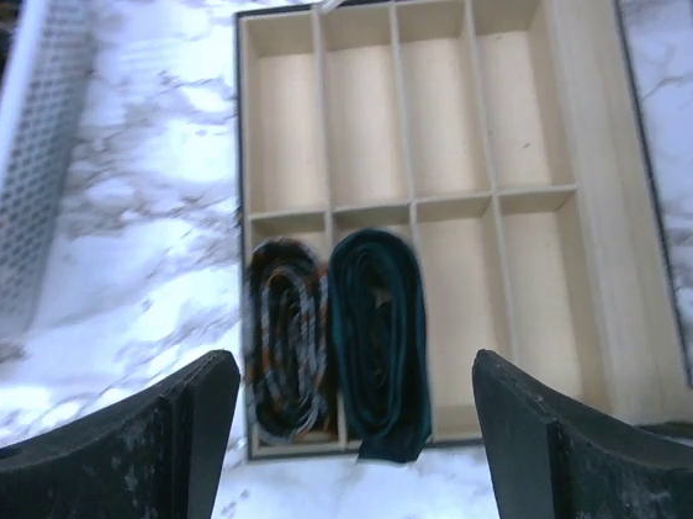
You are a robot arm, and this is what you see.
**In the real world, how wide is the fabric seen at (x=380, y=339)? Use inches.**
Close to 2.2 in.

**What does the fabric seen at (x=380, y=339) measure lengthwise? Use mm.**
close to 142 mm

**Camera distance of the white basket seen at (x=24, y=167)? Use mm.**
Somewhere near 336 mm.

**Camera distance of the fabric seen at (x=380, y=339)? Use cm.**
32.3 cm from the camera.

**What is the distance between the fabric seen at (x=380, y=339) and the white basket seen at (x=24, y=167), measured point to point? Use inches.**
Close to 10.9 in.

